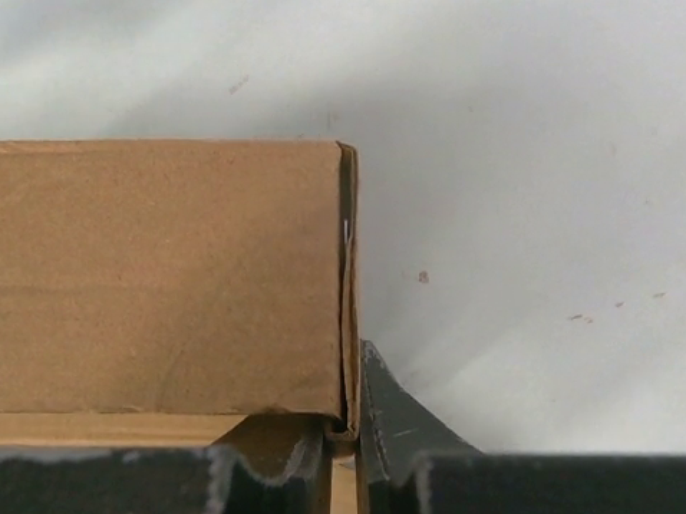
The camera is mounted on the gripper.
the spot at pixel (346,81) distance to camera: 210 mm
Distance (the spot at pixel (475,316), the spot at pixel (322,418)): 110 mm
far object the spot at pixel (83,244) vs the spot at pixel (534,167): the spot at pixel (534,167)
the spot at pixel (475,316) vs the spot at pixel (322,418) farther: the spot at pixel (475,316)
the spot at pixel (19,437) range from camera: 107 mm
